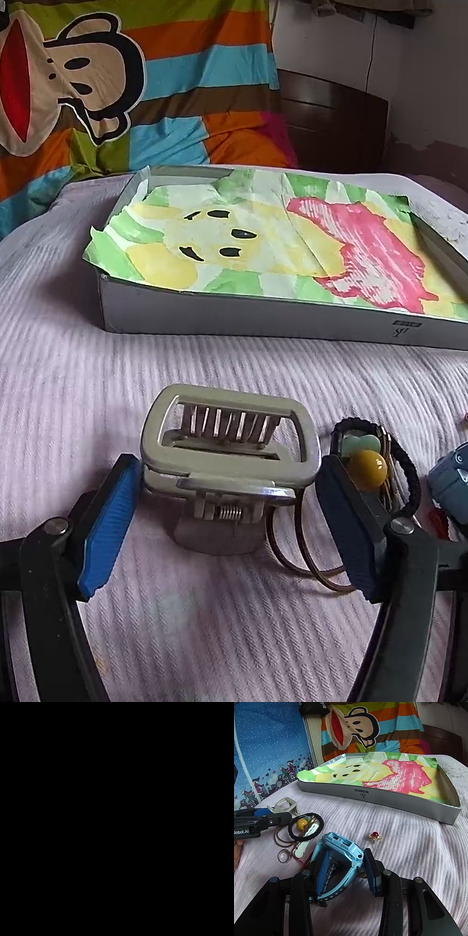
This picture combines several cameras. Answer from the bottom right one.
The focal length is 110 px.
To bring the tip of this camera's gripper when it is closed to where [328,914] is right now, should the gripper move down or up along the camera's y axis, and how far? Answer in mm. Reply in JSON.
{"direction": "down", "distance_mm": 48}

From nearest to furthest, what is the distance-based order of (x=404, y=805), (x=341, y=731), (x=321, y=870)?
(x=321, y=870), (x=404, y=805), (x=341, y=731)

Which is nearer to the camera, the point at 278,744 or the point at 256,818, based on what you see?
the point at 256,818

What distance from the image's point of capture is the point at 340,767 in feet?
1.117

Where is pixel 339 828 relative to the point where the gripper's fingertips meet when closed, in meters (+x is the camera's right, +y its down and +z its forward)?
(-0.009, -0.029, 0.022)

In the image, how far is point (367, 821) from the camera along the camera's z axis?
5.83 inches

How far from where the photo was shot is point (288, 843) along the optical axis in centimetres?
14.0

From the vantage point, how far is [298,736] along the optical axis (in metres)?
0.782

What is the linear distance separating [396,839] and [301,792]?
0.247 meters

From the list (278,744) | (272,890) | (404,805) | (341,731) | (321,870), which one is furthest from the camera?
(341,731)

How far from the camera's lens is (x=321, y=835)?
146 mm

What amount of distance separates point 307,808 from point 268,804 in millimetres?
123

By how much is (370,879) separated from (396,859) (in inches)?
1.70

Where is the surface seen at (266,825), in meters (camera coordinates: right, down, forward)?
(-0.113, 0.008, 0.116)

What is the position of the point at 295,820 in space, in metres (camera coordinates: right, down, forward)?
(-0.088, 0.001, 0.159)

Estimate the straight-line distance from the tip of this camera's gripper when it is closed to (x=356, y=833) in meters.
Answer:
0.030

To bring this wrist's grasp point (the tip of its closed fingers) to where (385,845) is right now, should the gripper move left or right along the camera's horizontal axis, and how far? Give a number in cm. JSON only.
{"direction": "right", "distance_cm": 4.6}

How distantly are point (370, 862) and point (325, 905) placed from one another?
60 millimetres

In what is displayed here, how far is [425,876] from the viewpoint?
0.254 ft

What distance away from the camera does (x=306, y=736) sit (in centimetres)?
88.5

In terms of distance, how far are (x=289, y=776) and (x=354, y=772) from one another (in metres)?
0.815

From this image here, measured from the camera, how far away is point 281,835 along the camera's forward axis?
152 mm

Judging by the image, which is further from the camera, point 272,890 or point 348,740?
point 348,740

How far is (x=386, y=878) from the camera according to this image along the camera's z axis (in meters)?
0.068

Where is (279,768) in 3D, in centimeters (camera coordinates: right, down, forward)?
(-59.4, -43.7, 71.7)

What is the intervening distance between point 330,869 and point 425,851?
103 millimetres

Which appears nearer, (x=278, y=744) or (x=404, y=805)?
(x=404, y=805)
